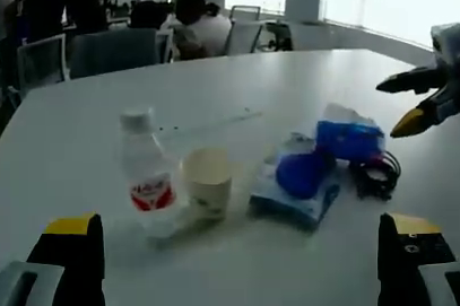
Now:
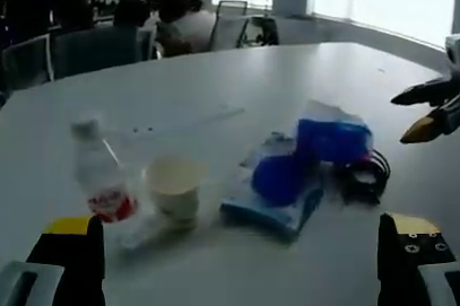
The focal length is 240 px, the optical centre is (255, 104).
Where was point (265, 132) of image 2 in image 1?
[284, 133]
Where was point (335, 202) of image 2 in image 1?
[351, 197]
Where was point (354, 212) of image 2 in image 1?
[368, 206]
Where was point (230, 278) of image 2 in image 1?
[258, 263]
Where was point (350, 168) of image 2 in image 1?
[364, 167]
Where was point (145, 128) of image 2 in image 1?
[170, 126]
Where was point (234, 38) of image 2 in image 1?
[249, 43]
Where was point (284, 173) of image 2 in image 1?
[305, 169]
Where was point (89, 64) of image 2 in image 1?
[107, 65]
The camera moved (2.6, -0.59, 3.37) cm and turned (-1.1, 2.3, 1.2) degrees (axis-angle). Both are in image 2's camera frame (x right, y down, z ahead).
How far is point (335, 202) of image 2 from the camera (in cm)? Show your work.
In image 1: (351, 197)
Lens distortion: too large to triangulate
Depth by eye: about 31.8 cm
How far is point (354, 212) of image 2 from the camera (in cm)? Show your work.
In image 1: (368, 206)
Lens distortion: too large to triangulate
Depth by eye: about 29.8 cm
